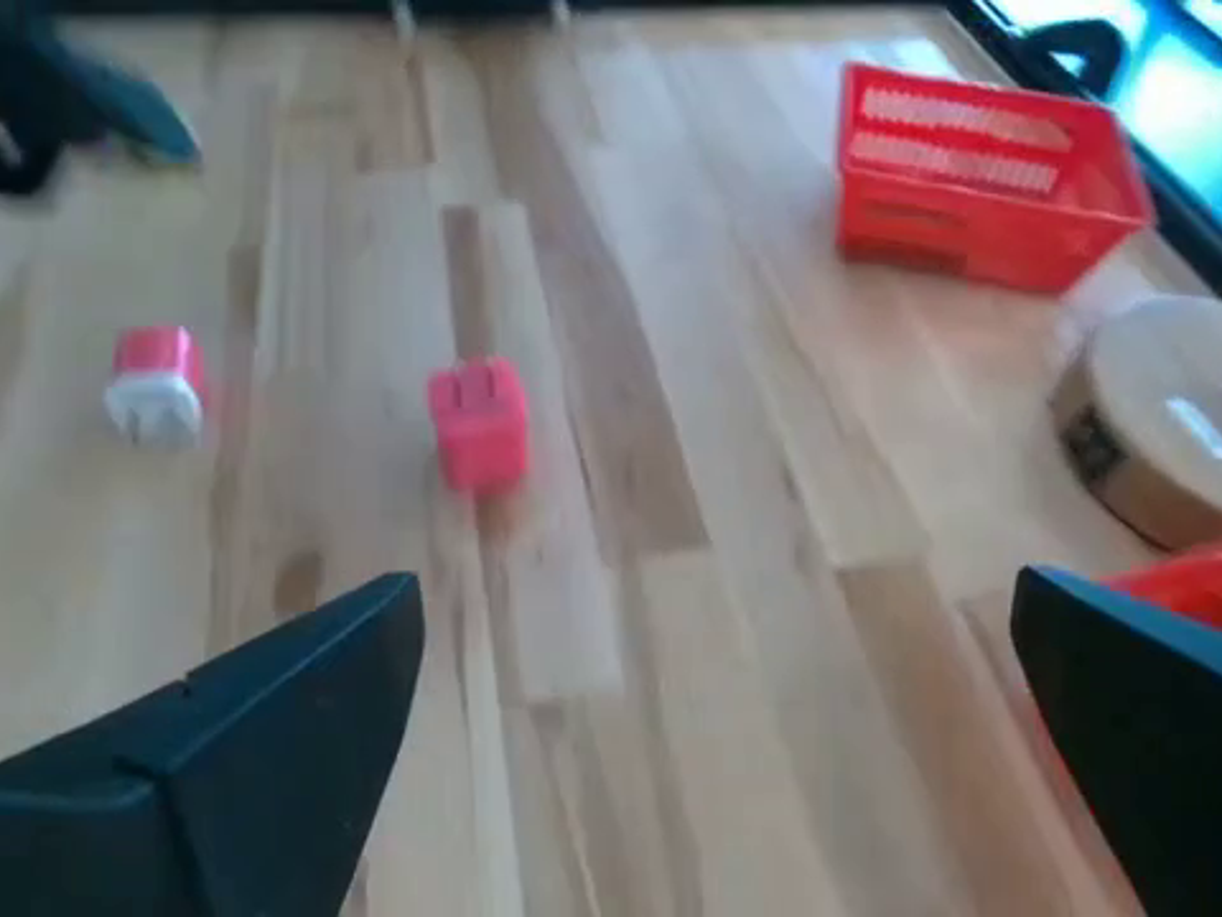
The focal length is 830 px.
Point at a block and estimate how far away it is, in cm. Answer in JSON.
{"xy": [474, 393], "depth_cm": 31.0}
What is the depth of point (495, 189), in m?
0.45
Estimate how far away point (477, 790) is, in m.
0.26
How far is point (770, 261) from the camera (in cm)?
43.6
